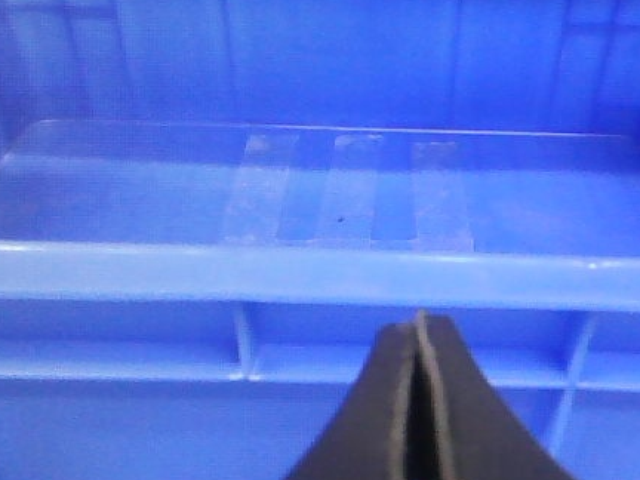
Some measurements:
left shift needed to align gripper with the blue crate at pixel (261, 111)?

yes

how far forward must the claw go to be level with the blue crate at pixel (261, 111)
Measure in inches.

13.2 in

